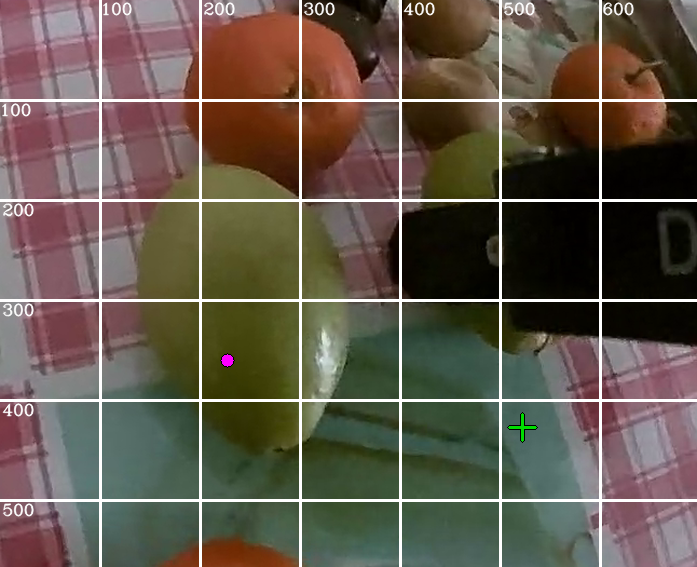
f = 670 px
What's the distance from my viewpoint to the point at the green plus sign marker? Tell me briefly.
About 15.4 centimetres.
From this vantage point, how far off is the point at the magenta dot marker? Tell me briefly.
The point at the magenta dot marker sits about 10.9 centimetres away.
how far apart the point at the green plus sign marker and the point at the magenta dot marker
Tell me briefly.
Around 8.0 centimetres, point to point.
